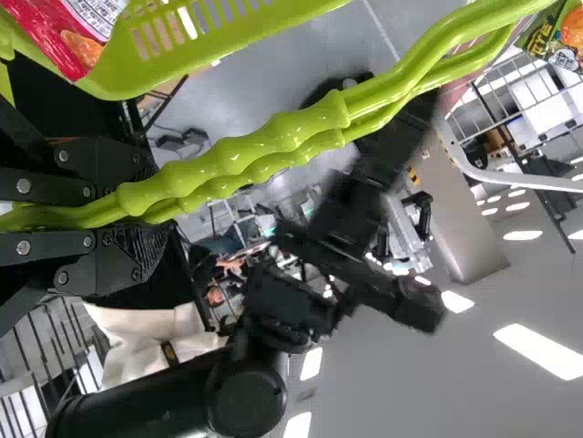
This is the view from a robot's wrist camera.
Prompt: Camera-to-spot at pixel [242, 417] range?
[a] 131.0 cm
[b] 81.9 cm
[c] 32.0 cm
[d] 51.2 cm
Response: c

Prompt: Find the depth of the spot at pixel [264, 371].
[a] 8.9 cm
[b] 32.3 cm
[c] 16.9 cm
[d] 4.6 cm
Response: b

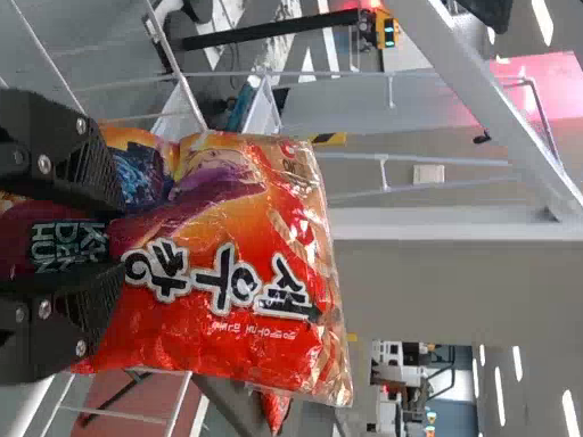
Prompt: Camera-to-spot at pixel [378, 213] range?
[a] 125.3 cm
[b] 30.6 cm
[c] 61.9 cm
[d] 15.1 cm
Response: b

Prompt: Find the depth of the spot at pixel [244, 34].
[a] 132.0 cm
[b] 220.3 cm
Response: b

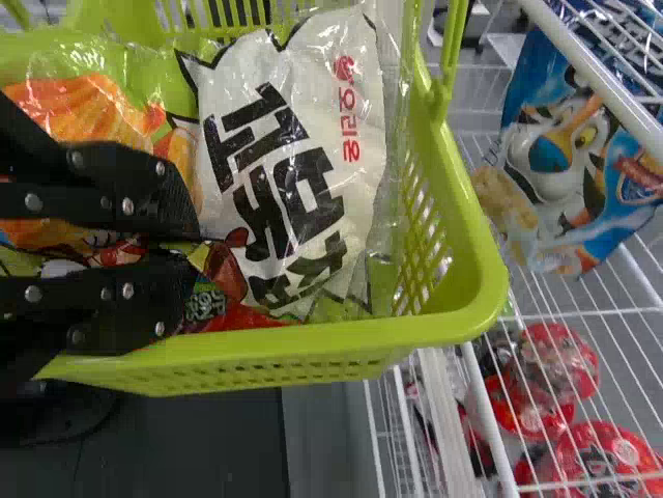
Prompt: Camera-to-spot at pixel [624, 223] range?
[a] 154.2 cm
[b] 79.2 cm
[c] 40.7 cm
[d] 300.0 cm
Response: c

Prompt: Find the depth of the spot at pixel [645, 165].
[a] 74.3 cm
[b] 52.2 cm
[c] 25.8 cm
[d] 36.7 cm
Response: d

